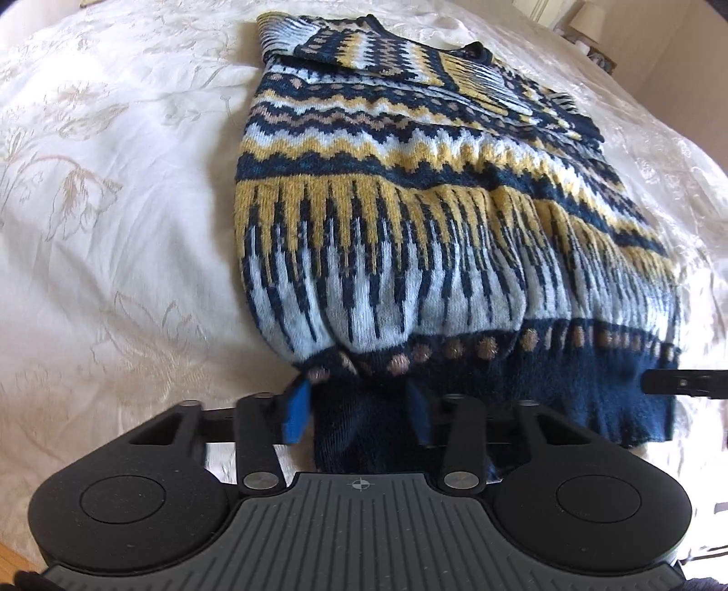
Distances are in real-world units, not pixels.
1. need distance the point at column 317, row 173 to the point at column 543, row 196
0.151m
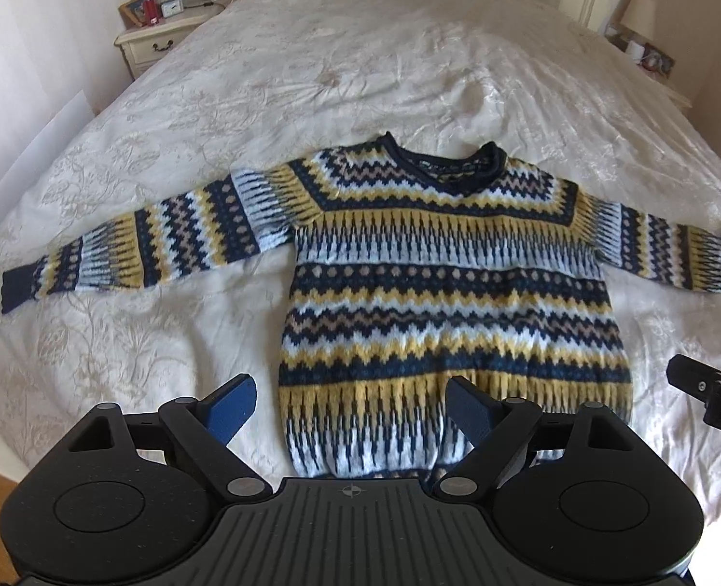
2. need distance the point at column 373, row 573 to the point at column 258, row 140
0.528m
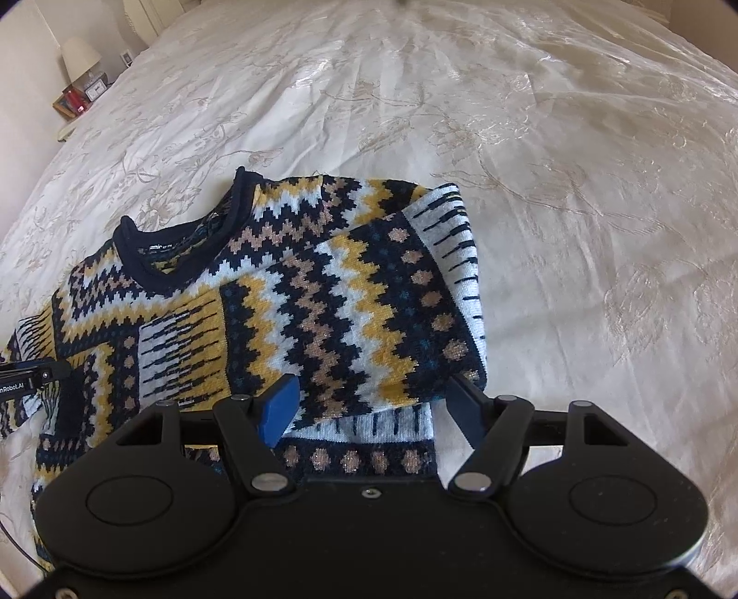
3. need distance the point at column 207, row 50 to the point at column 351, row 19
0.361m
